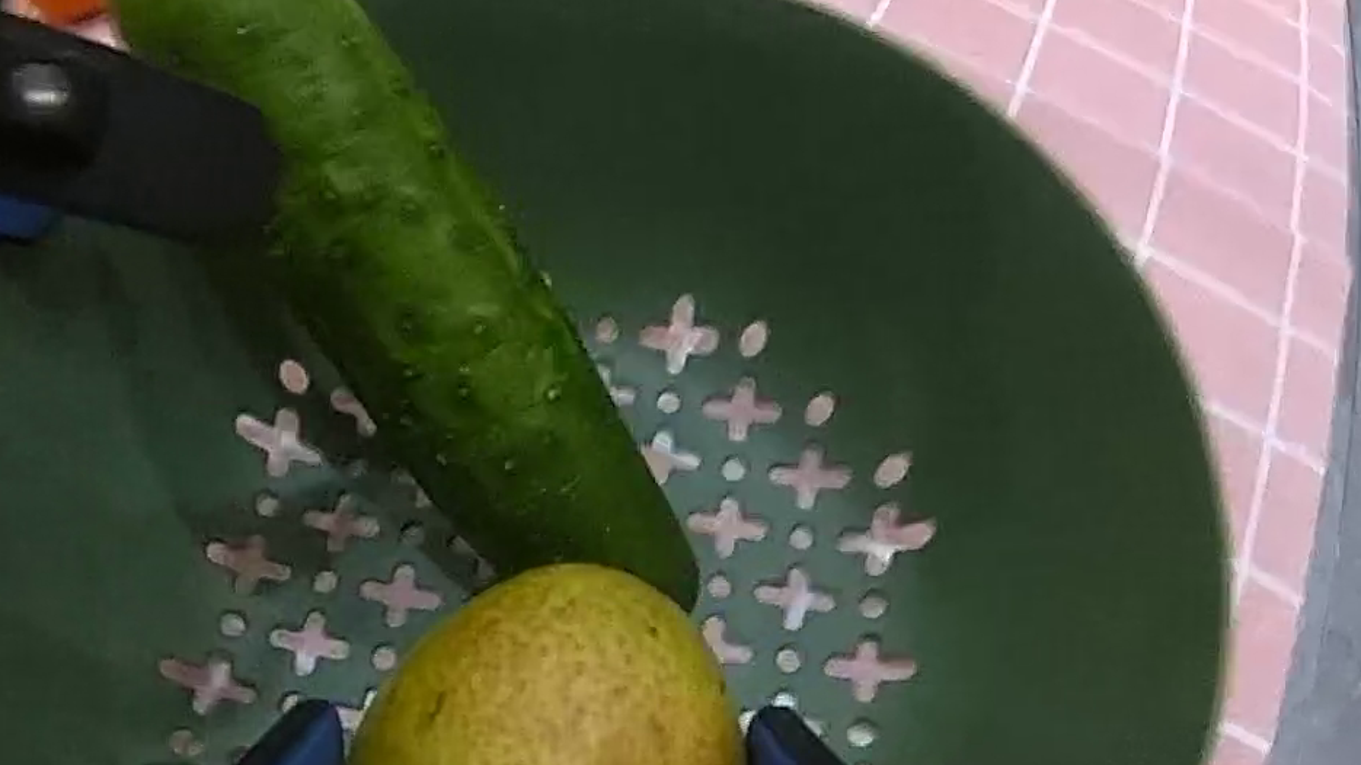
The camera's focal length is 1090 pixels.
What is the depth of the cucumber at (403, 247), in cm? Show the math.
Real span ≈ 3.5 cm
Opposite edges: (297, 314), (489, 194)
Span in the image = √((489 − 297)² + (314 − 194)²) = 226 px
Distance from the camera = focal length × real span / span in the image = 1090 × 3.5 / 226 = 16.9 cm
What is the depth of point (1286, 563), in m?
0.216
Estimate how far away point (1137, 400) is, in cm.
15.5
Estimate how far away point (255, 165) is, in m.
0.120
